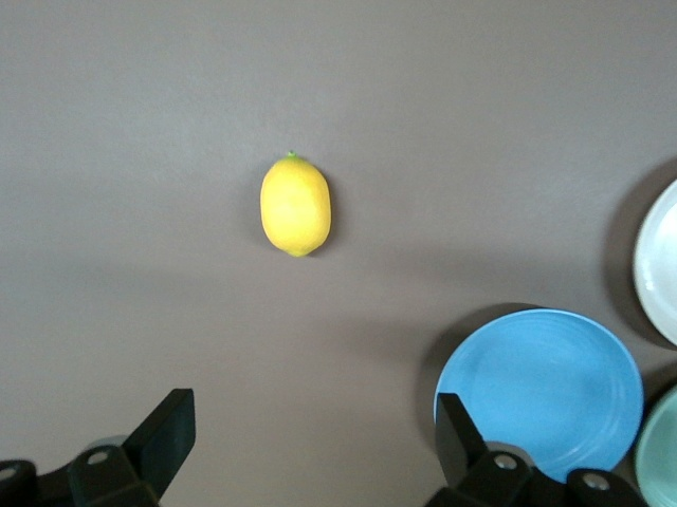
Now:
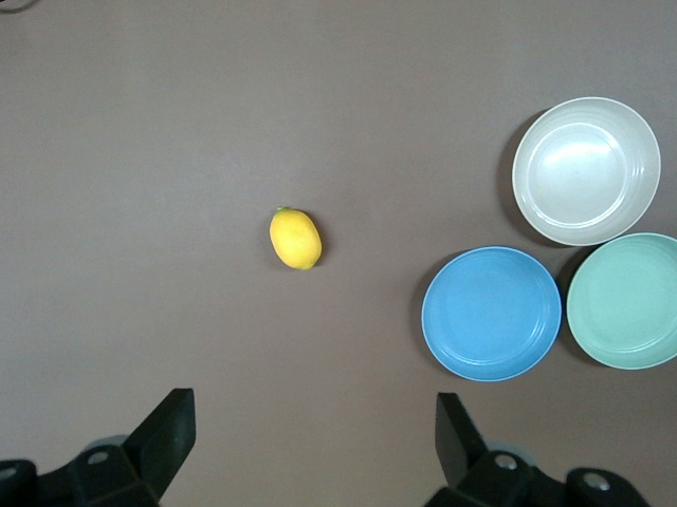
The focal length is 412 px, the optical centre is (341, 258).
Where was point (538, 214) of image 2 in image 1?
[653, 295]
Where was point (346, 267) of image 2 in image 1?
[355, 272]
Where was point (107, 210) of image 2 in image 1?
[37, 69]
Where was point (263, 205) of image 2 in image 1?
[269, 142]
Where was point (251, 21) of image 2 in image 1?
out of view
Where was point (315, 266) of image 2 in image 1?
[310, 256]
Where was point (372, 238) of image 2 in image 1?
[408, 243]
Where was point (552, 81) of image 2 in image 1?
out of view
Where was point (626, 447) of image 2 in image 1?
out of view
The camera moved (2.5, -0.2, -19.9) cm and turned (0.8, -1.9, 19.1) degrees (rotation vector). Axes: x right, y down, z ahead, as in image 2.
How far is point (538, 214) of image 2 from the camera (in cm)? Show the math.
In image 1: (653, 295)
Lens distortion: small
Without the rotation = (653, 295) rotated by (-0.8, 1.9, -19.1) degrees = (670, 193)
Disparity in x = 670 - 538 = 132 px
Pixels from centre = 670 - 341 = 329 px
Depth = (focal length * move right - pixels from centre * move ahead) / disparity = (412 * 2.5 - 329 * (-19.9)) / 132 = (1030 - (-6547.1)) / 132 = 7577.1 / 132 = 57.4 cm
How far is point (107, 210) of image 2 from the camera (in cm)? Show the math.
In image 1: (37, 69)
Lens distortion: small
Without the rotation = (37, 69) rotated by (-0.8, 1.9, -19.1) degrees = (16, 185)
Disparity in x = 16 - 107 = -91 px
Pixels from centre = 16 - 341 = -325 px
Depth = (focal length * move right - pixels from centre * move ahead) / disparity = (412 * 2.5 - (-325) * (-19.9)) / (-91) = (1030 - 6467.5) / (-91) = -5437.5 / (-91) = 59.8 cm
